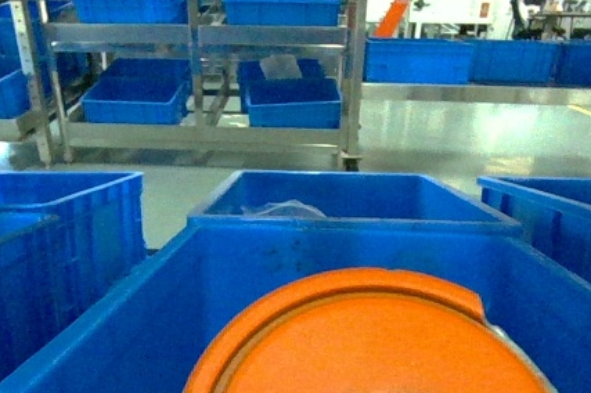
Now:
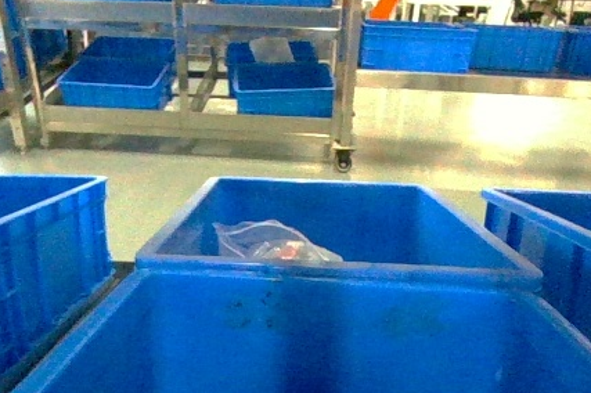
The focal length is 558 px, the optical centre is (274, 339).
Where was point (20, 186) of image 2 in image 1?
[65, 182]
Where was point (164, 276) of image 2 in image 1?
[212, 228]
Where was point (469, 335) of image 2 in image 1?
[463, 273]
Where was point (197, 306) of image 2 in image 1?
[239, 253]
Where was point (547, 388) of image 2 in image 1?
[523, 301]
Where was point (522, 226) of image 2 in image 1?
[513, 204]
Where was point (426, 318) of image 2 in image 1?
[427, 260]
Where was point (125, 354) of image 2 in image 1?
[186, 284]
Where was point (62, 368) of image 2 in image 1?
[153, 271]
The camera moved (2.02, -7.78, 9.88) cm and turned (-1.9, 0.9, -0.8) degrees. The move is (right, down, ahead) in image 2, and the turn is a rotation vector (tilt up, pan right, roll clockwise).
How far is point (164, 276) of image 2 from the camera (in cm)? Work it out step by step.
In image 1: (212, 228)
Lens distortion: small
With the camera's turn undone = (212, 228) rotated by (1.9, -0.9, 0.8) degrees = (204, 207)
Disparity in y = 207 − 276 = -69 px
Pixels from centre = 207 − 339 = -132 px
Depth = (focal length × move down − pixels from centre × move ahead) ÷ disparity = (558 × (-7.78) − (-132) × 9.88) ÷ (-69) = (-4341.24 − (-1304.16)) ÷ (-69) = -3037.08 ÷ (-69) = 44.0 cm
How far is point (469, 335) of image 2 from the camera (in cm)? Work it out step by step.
In image 1: (463, 273)
Lens distortion: small
With the camera's turn undone = (463, 273) rotated by (1.9, -0.9, 0.8) degrees = (455, 257)
Disparity in y = 257 − 335 = -78 px
Pixels from centre = 257 − 339 = -82 px
Depth = (focal length × move down − pixels from centre × move ahead) ÷ disparity = (558 × (-7.78) − (-82) × 9.88) ÷ (-78) = (-4341.24 − (-810.16)) ÷ (-78) = -3531.08 ÷ (-78) = 45.3 cm
